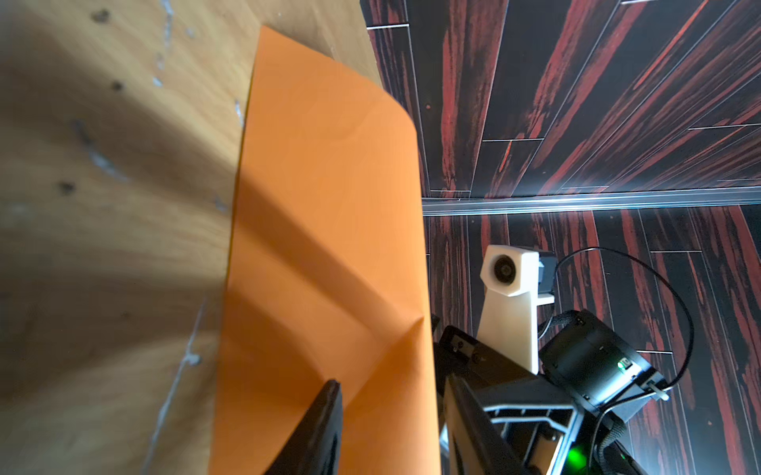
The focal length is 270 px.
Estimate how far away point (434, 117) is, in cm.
46.0
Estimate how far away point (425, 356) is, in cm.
10.4
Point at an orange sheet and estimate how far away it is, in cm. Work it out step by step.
Position in the image: (326, 299)
Edge pixels: (230, 251), (424, 250)
Apparent size = √((424 − 230)² + (251 − 250)²) = 194 px
Physical size ≈ 7.6 cm
Distance from the camera = focal length × physical size ÷ apparent size = 270 × 7.6 ÷ 194 = 10.6 cm
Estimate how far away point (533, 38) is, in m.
0.320
